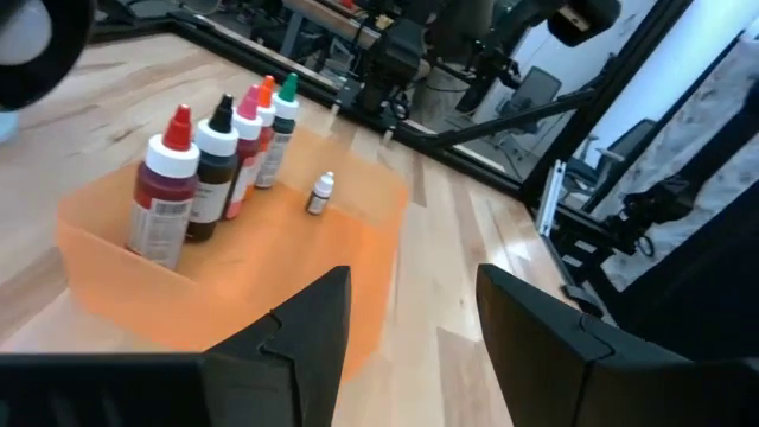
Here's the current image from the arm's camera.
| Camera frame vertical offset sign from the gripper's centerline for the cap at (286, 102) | Up |
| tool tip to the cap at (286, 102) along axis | 284mm |
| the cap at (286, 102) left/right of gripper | Left |
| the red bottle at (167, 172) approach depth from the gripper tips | 121mm |
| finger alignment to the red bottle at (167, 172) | 136mm to the left, then 4mm up |
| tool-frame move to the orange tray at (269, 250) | 111mm to the left, then 90mm down, then 215mm forward |
